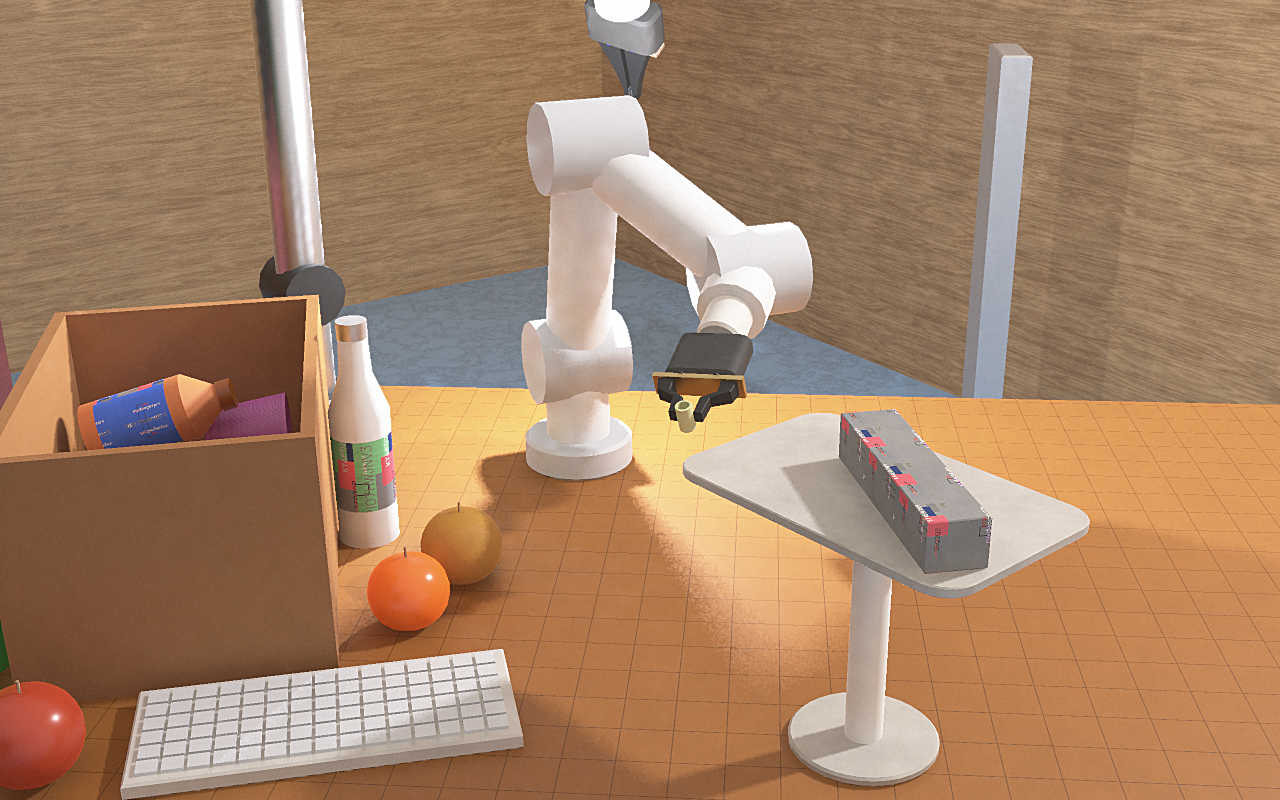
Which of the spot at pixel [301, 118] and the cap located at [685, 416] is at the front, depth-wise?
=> The cap located at [685, 416].
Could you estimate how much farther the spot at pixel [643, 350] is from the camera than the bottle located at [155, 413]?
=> 10.3 feet.
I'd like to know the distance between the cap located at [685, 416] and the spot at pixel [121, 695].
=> 1.8 feet.
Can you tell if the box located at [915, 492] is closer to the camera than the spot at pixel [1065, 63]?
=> Yes.
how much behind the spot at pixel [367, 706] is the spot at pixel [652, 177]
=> 0.9 feet.
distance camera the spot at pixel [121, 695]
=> 4.0 feet.
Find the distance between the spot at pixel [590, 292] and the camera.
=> 5.0 feet.
